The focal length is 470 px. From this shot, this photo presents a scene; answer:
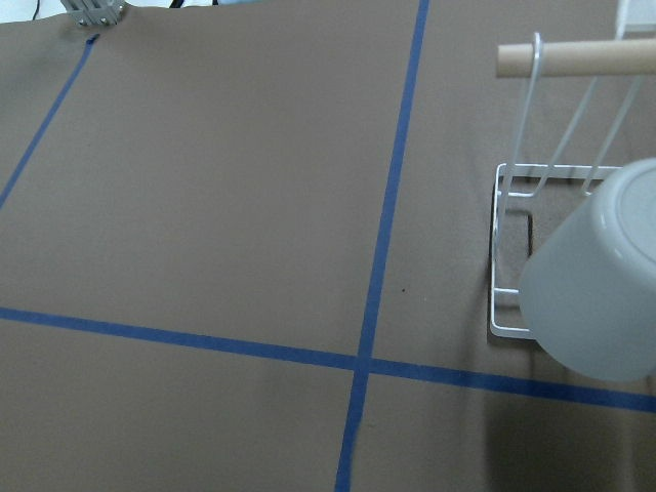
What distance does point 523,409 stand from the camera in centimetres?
28.9

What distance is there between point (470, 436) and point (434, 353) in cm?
5.5

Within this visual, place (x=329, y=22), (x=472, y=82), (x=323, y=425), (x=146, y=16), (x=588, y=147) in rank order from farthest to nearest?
(x=146, y=16) → (x=329, y=22) → (x=472, y=82) → (x=588, y=147) → (x=323, y=425)

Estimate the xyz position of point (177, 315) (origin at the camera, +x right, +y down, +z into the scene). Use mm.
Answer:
(-119, 56, 374)

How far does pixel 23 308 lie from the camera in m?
0.41

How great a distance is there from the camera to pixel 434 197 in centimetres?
37.5

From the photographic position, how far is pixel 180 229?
16.33 inches

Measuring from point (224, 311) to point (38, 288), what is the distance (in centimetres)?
18.3

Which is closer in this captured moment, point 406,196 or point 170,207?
point 406,196

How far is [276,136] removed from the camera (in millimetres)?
442

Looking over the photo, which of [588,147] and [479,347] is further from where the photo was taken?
[588,147]

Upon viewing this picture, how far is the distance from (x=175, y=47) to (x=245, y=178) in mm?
226

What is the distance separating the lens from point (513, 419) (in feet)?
0.94

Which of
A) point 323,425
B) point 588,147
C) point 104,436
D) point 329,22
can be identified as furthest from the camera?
point 329,22

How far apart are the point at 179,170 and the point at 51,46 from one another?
316 millimetres

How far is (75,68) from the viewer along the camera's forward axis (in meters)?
0.56

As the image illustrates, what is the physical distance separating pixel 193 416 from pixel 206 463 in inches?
1.32

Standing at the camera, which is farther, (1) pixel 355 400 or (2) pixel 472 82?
(2) pixel 472 82

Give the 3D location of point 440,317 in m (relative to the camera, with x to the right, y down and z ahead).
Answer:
(0.077, 0.050, 0.328)

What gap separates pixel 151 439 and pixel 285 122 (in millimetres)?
290

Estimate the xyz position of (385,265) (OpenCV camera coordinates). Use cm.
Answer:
(4.2, 1.6, 35.5)

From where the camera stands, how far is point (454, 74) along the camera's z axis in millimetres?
432

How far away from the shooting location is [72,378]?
0.37 metres
